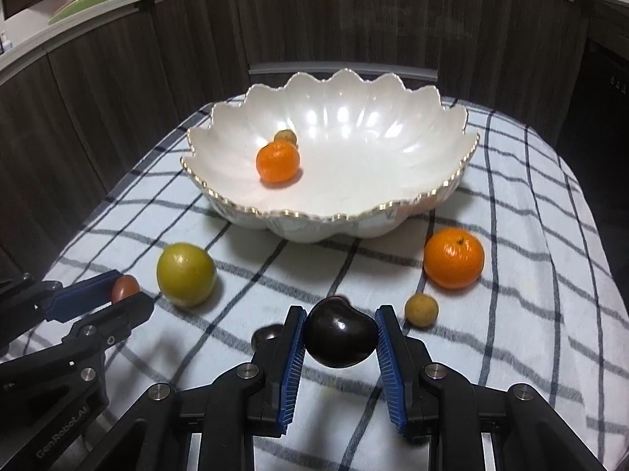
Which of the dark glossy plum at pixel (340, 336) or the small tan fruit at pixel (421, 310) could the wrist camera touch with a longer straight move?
the small tan fruit

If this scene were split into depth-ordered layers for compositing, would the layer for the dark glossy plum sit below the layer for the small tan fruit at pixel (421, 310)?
no

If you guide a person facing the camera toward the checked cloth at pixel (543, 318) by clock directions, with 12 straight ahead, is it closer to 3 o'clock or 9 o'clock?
9 o'clock

